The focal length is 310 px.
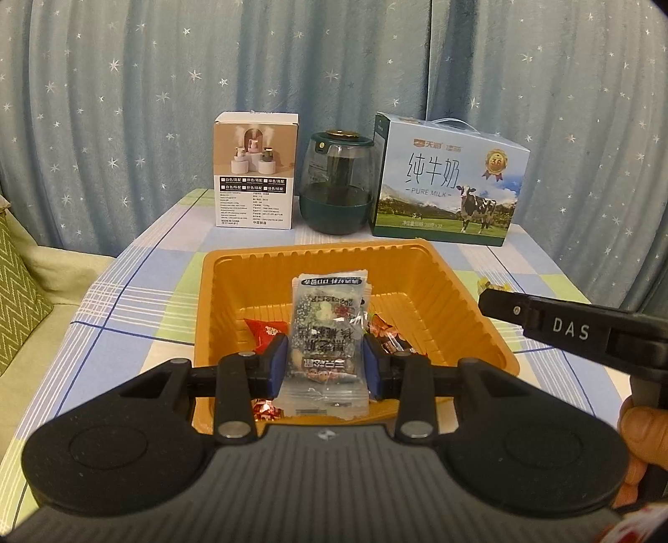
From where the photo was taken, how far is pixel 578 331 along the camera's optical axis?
9.5cm

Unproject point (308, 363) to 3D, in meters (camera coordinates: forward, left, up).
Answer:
(0.144, 0.008, -0.047)

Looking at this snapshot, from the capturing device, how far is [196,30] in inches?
19.77

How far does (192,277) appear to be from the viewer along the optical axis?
0.398 m

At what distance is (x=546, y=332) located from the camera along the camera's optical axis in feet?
0.375

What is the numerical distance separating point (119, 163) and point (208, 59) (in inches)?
14.04

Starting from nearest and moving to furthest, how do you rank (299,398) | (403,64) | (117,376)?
(299,398), (117,376), (403,64)

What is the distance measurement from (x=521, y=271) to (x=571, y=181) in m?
0.449

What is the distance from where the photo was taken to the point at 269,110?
24.25 inches

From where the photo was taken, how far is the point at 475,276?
1.515 ft

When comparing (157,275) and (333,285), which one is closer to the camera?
(333,285)

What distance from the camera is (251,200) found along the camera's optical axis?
503 millimetres

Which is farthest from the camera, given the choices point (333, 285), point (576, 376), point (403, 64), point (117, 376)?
point (403, 64)

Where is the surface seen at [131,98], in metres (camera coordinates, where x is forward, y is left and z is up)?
(0.579, 0.480, 0.409)

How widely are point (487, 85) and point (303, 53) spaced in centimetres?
41.4

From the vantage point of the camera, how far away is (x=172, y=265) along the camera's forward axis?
0.416m

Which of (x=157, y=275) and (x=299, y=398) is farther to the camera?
(x=157, y=275)

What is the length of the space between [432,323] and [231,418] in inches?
12.69

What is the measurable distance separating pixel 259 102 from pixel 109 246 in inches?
26.56

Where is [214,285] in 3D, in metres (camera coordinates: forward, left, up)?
(0.294, 0.110, -0.021)

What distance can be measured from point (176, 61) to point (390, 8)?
480 mm

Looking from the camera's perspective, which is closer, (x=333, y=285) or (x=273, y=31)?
(x=333, y=285)

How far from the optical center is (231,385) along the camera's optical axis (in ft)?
0.261
